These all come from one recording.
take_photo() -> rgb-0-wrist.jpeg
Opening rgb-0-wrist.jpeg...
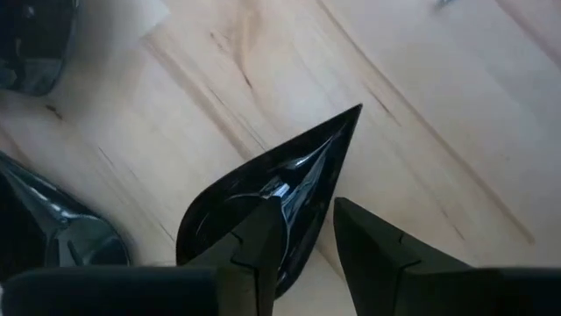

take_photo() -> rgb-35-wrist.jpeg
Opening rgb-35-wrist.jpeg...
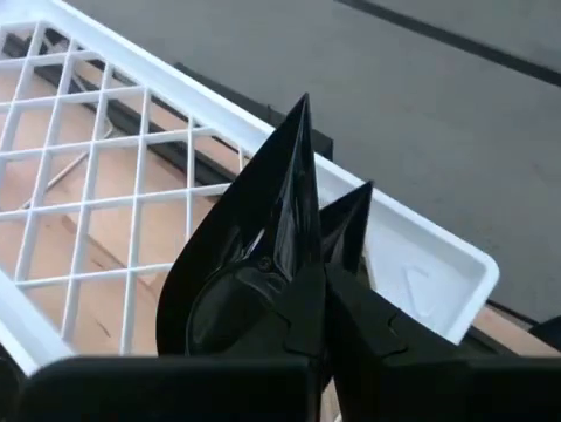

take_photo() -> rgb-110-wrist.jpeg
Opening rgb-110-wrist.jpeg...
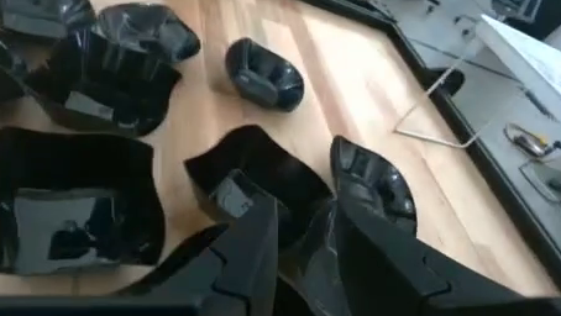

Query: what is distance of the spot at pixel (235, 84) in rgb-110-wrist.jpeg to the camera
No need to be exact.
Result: approx. 39 cm
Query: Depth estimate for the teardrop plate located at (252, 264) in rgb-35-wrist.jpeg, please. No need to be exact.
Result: approx. 13 cm
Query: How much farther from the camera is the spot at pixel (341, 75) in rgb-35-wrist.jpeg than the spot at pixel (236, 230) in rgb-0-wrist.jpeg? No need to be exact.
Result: 146 cm
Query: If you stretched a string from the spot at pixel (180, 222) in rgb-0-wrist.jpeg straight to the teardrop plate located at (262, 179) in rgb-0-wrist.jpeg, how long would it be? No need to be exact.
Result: approx. 4 cm
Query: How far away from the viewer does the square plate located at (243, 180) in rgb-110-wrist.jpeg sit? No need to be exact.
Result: approx. 31 cm
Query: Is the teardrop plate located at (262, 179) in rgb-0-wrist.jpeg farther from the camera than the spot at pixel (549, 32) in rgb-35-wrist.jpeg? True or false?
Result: false
